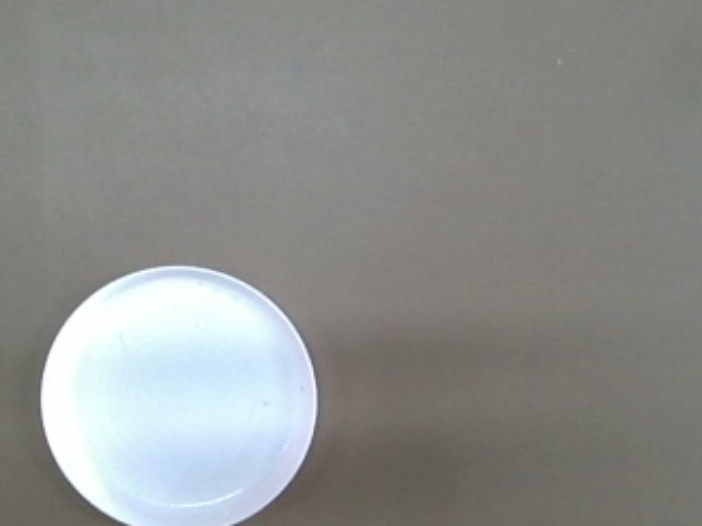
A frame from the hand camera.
> Give me the range from the camera to the spot at (649, 451). Round it.
Approx. 61 centimeters.
> Is the spot at (46, 5) more than 40 centimeters from where the picture was taken?
Yes.
> Where along the depth axis is the spot at (694, 494), counting from the camera? Round it.
Approx. 61 centimeters.
> Compute the depth of the spot at (428, 200) in camera coordinates. Round it.
Approx. 58 centimeters.
> If you measured straight from the spot at (35, 305) to the spot at (694, 494) with a ruler, what would you get? Round it.
Approx. 49 centimeters.
> 30 centimeters — is the spot at (651, 95) closer than that to the camera?
No.
> How far does the camera sit from the spot at (35, 305)? Round it.
Approx. 55 centimeters.
> How far off is the spot at (46, 5) from the spot at (428, 200)? Round it.
Approx. 29 centimeters.
